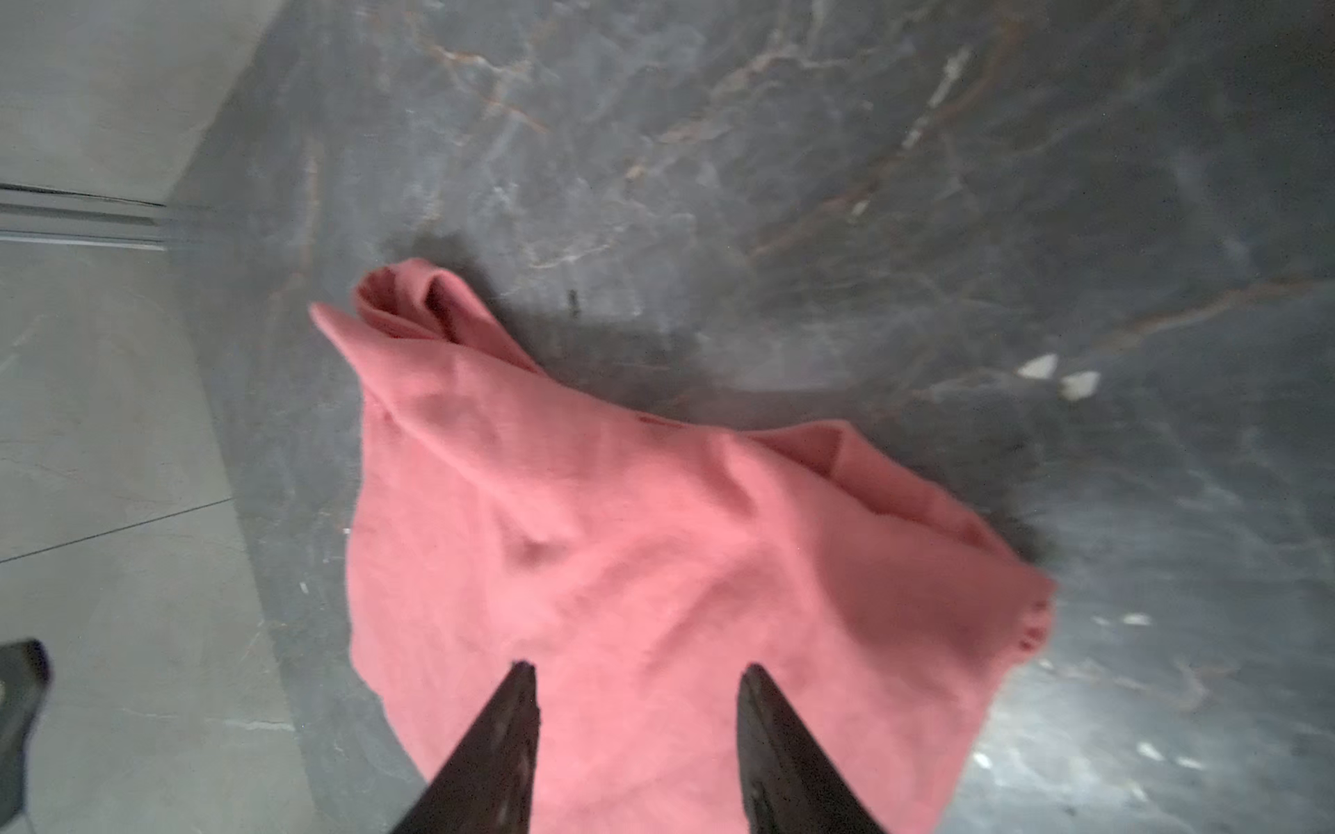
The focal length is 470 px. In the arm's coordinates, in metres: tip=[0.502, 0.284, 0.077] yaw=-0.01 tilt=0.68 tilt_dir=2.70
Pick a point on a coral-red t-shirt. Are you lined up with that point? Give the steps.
Coral-red t-shirt: pixel (651, 541)
Where the gripper would land if it went straight down: (723, 589)
Offset right in the picture ~ -0.021 m
Offset up in the picture ~ 0.009 m
Picture right, in the arm's axes = (cos(yaw), sin(yaw)) = (cos(-0.01), sin(-0.01)) = (1.000, -0.010)
Picture up, in the arm's axes = (-sin(yaw), cos(yaw)) = (0.010, 1.000)
Move = offset right * picture right + offset up * picture up = -0.021 * (1.000, -0.010) + 0.009 * (0.010, 1.000) = (-0.021, 0.009) m
New position = tip + move = (0.502, 0.284) + (-0.021, 0.009) = (0.481, 0.293) m
Distance to move = sqrt((-0.021)**2 + 0.009**2) = 0.023 m
Lined up (within 0.02 m)? 0.023 >= 0.02, so no
